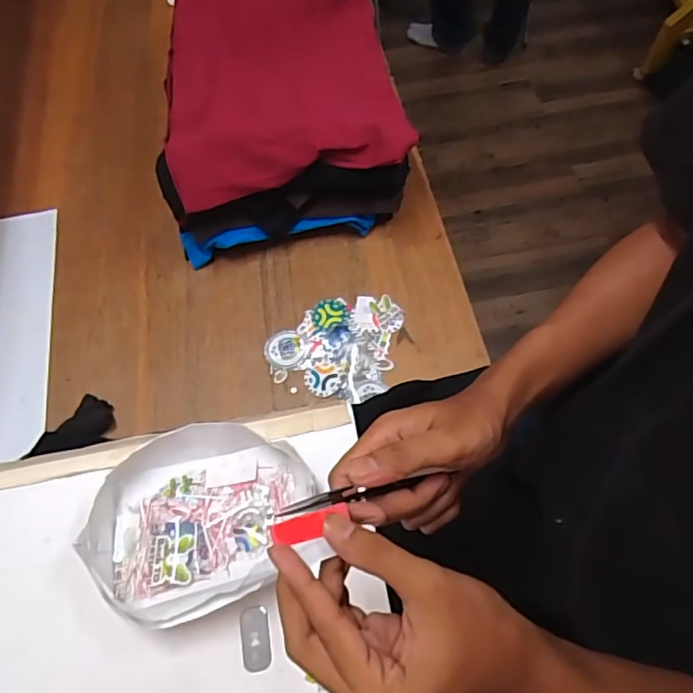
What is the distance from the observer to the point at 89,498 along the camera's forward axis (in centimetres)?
56.3

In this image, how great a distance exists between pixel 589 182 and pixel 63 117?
1.625m

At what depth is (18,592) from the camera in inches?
21.14

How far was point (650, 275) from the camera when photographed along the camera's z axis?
1.329 feet

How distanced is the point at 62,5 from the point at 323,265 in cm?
82.9

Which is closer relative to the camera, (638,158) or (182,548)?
(182,548)

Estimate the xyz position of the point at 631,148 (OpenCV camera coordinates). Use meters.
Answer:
(1.051, -0.735, 1.901)

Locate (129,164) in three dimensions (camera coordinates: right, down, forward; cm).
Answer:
(-37.6, -32.6, 96.6)

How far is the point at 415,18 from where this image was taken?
217.3 centimetres

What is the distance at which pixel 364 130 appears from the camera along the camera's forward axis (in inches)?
29.41

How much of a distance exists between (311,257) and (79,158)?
451mm

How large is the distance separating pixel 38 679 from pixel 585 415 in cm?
50.9

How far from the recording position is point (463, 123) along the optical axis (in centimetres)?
197.2

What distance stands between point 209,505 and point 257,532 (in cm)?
5.4

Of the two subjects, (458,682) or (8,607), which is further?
(8,607)

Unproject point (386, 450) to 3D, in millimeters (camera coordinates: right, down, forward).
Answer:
(25, 59, 333)

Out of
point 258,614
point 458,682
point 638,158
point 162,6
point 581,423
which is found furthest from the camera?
point 638,158

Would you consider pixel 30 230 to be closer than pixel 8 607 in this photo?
No

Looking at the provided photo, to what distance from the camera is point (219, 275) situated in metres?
0.851

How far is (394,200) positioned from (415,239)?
73mm

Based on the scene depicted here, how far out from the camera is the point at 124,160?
96.8 centimetres

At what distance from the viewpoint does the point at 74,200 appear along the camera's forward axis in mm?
924

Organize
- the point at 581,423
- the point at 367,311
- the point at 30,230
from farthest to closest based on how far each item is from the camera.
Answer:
the point at 30,230 → the point at 367,311 → the point at 581,423
